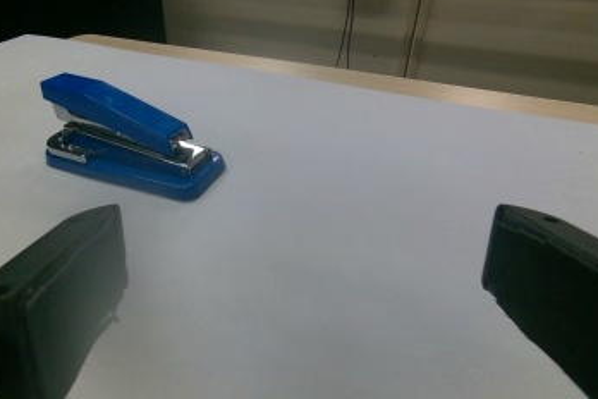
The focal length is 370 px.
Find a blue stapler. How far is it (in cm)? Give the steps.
Pixel: (121, 145)
Edges: (117, 183), (140, 100)
Size in the image = sqrt((140 - 117)**2 + (183 - 100)**2) = 86 px
Real size ~ 5.8 cm
Distance = focal length * real size / size in the image = 370 * 5.8 / 86 = 25.0 cm
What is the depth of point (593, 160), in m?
0.267
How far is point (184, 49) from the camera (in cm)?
56.1
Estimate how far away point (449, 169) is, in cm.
26.4
